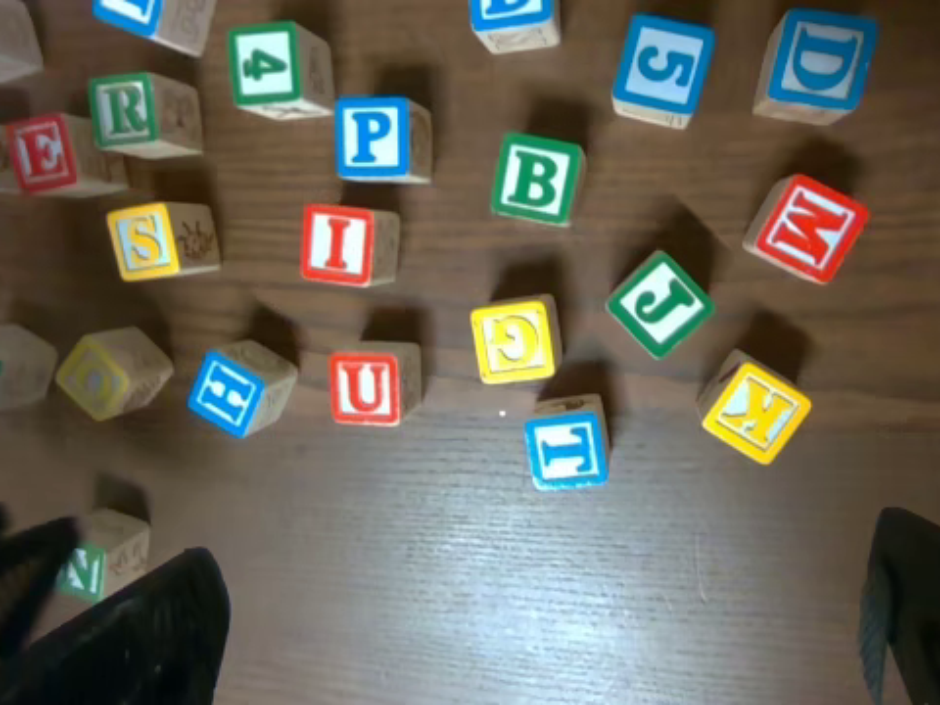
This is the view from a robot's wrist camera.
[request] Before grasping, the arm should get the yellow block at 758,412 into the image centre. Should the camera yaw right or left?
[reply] Right.
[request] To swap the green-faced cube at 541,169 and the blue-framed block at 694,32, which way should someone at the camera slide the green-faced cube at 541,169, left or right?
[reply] Right.
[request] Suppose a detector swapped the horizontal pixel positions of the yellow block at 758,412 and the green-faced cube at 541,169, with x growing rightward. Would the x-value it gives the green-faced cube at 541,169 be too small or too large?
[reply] Too large.
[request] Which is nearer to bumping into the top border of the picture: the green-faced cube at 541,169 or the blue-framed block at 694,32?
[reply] The blue-framed block.
